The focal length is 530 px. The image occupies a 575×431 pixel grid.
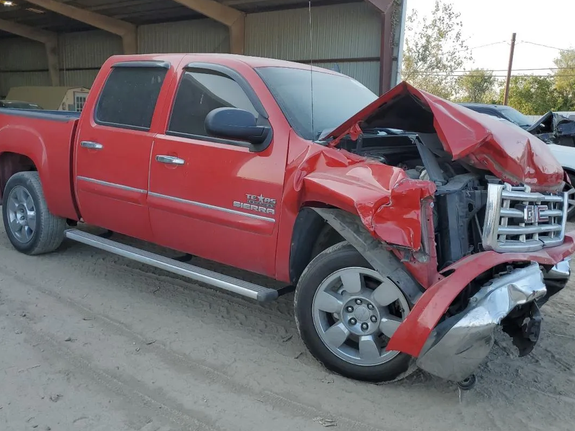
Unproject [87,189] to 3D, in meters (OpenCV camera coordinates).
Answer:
(-1.76, -0.23, 4.65)

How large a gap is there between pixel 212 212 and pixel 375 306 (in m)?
1.37

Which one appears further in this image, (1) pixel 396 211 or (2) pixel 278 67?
(2) pixel 278 67

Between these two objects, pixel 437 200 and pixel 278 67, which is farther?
pixel 278 67

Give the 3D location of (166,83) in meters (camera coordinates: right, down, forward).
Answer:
(-0.96, -1.05, 4.20)

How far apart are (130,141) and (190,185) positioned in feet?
2.62

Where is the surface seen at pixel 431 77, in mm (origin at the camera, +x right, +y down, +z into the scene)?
(7613, -7290, 27985)

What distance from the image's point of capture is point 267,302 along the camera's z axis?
178 inches

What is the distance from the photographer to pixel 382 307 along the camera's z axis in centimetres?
307

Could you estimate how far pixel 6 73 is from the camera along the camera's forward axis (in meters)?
31.9

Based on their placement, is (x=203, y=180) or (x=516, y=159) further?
(x=203, y=180)

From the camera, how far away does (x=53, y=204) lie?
5.05m

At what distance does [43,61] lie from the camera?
29382 millimetres

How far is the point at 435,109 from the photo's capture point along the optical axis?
2972mm

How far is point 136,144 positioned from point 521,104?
41.5m

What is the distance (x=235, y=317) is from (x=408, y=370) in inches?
60.9

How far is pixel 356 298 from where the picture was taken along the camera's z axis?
3137 mm

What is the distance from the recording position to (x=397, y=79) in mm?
16618

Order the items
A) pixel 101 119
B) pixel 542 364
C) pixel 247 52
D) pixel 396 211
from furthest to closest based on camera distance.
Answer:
pixel 247 52 > pixel 101 119 > pixel 542 364 > pixel 396 211

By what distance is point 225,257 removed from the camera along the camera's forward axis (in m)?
3.83

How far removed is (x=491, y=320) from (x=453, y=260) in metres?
0.45

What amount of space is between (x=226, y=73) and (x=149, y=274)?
211cm

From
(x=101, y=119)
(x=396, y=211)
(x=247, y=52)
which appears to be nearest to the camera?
(x=396, y=211)
